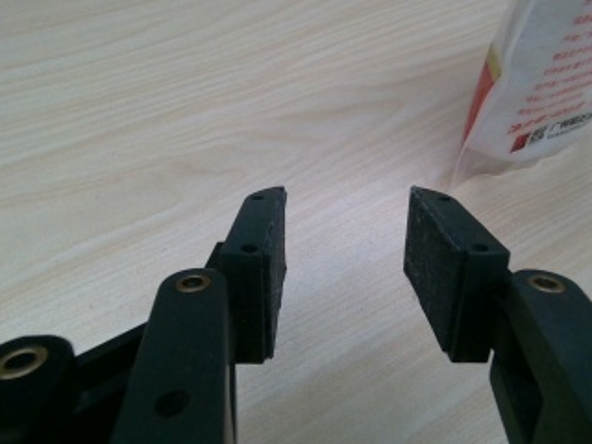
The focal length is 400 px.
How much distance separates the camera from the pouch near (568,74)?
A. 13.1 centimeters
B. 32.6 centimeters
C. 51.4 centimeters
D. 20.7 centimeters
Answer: A
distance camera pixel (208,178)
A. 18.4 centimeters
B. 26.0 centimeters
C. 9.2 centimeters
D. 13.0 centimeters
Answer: A
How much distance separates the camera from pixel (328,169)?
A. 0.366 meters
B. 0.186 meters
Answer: B
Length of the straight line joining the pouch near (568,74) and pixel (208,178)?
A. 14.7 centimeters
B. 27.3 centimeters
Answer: A
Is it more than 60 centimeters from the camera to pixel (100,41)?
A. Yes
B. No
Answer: B
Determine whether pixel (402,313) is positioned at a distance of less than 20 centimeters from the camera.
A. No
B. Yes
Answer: B
